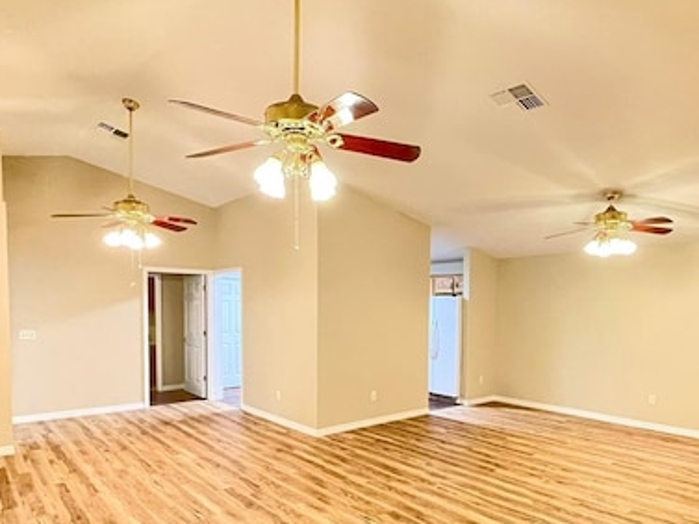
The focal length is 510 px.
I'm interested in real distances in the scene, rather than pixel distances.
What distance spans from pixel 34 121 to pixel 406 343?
15.9ft

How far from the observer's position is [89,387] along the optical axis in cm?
729

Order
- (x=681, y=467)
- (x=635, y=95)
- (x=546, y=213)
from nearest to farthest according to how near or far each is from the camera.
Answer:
(x=635, y=95), (x=681, y=467), (x=546, y=213)

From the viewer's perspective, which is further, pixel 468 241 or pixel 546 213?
pixel 468 241

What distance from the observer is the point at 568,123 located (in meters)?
3.91

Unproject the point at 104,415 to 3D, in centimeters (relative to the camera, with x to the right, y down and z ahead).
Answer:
(-336, 217, 717)

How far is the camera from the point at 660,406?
616 cm

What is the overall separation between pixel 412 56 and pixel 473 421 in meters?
4.90

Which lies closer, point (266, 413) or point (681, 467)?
point (681, 467)

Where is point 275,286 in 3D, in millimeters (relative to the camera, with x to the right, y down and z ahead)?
(-949, 361, 6861)

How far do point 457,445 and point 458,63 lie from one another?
398cm

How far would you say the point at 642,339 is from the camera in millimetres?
6424

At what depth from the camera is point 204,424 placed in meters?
6.58

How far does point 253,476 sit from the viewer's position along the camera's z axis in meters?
4.58

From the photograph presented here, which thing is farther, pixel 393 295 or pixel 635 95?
pixel 393 295

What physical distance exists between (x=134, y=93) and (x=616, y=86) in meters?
3.91

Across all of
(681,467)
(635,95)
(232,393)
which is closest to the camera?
(635,95)

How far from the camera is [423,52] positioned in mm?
3483

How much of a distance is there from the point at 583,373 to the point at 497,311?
1.75 metres

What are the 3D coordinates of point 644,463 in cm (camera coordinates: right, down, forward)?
(300, 206, 479)

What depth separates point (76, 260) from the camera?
734cm

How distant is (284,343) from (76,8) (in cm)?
418

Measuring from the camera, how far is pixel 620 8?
2.72 metres
